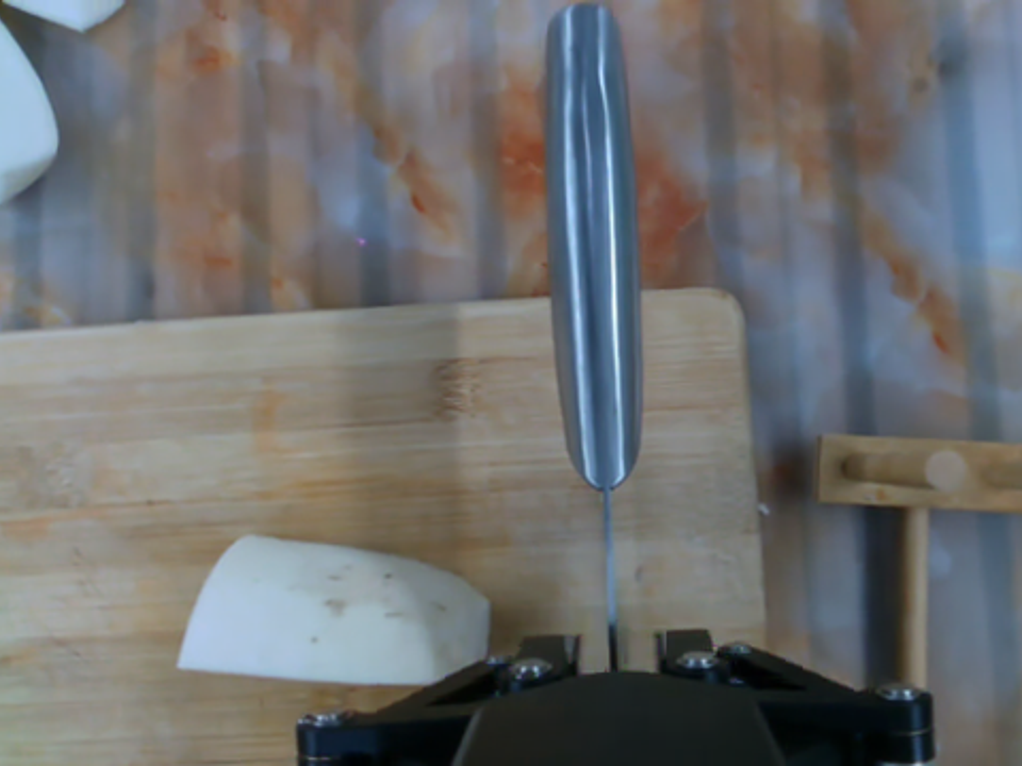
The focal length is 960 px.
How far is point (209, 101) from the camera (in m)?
0.337
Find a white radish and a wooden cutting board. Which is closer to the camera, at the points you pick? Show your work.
White radish: at (314, 613), depth ~ 26.9 cm
Wooden cutting board: at (339, 426), depth ~ 30.6 cm
Comparison: 26.9 < 30.6
Answer: white radish
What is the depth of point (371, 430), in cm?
30.6
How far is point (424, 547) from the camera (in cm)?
30.1
